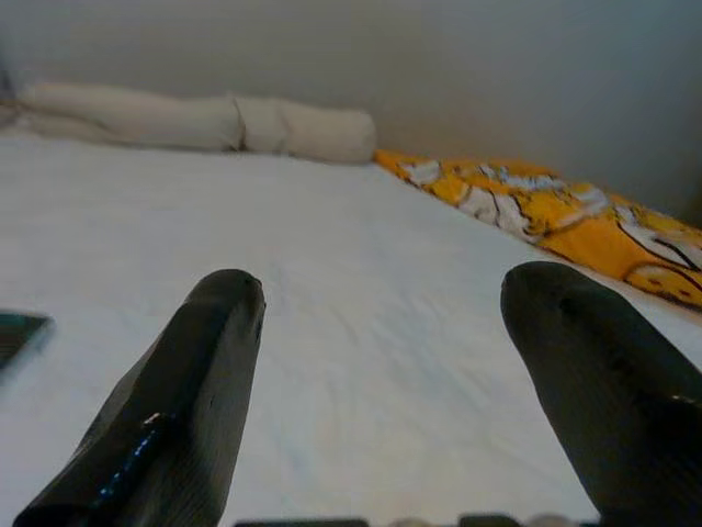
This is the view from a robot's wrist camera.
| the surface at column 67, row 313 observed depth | 42 cm. |
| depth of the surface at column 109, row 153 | 94 cm. |
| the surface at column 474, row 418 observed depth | 37 cm. |
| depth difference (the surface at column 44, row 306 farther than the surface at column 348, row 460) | 11 cm. |
